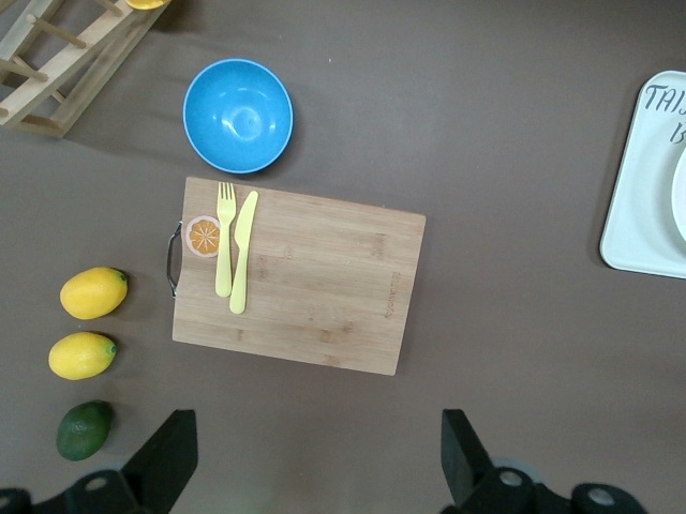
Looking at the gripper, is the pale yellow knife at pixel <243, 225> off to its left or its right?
left
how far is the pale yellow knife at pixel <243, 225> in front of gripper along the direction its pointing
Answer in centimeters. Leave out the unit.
41.0
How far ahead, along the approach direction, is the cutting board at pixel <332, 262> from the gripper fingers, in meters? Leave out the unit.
0.419
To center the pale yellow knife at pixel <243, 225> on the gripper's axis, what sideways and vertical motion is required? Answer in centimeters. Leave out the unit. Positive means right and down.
(-13.0, -7.6)
